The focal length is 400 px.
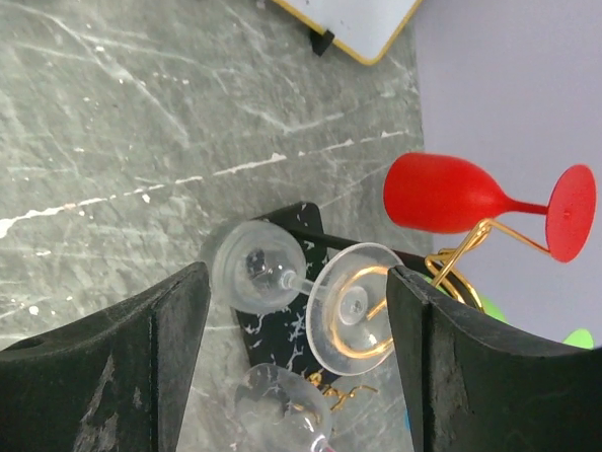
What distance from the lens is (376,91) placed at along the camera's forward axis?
57.8 cm

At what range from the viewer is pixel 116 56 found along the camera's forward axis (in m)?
0.380

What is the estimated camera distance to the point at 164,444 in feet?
0.354

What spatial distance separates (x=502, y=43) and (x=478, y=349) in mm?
564

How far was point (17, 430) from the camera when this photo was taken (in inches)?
2.31

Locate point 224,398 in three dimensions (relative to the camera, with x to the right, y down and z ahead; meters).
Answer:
(-0.094, 0.213, 0.493)

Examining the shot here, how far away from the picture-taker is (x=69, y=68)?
0.360m

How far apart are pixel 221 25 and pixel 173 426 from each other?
0.426 m

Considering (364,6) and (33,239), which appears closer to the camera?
(33,239)

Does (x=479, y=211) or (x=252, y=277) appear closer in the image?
(x=252, y=277)

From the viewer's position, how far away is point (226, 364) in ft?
1.600

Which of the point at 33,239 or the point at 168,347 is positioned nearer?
the point at 168,347

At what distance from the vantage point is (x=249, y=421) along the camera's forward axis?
0.354m

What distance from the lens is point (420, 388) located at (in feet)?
0.350

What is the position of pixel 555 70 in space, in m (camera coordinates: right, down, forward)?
(0.311, -0.190, 0.470)

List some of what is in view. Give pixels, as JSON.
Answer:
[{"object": "wine glass rack", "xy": [468, 249]}, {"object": "clear wine glass", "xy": [257, 267]}]

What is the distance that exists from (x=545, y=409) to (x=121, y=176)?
0.409 m

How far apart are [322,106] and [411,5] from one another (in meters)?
0.169
